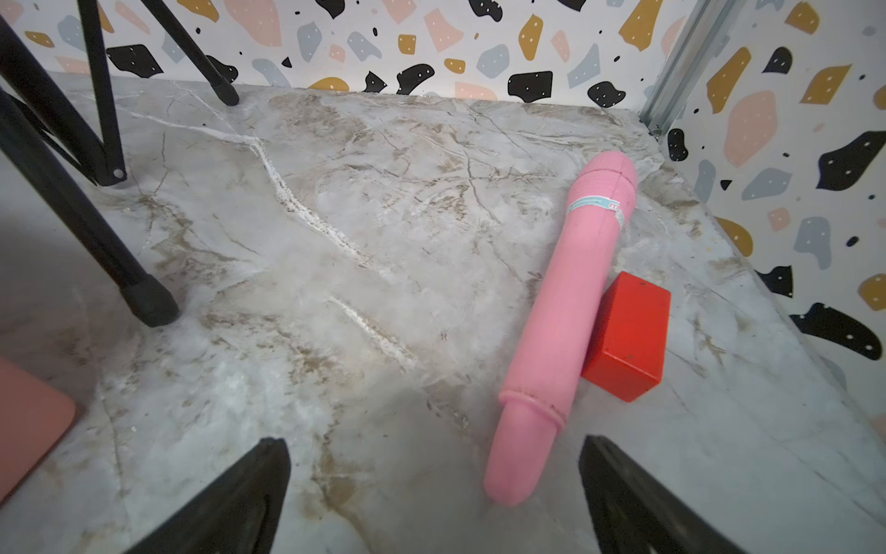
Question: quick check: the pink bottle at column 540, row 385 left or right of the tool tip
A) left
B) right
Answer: B) right

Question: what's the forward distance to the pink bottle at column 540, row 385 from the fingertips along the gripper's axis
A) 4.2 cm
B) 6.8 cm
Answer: A) 4.2 cm

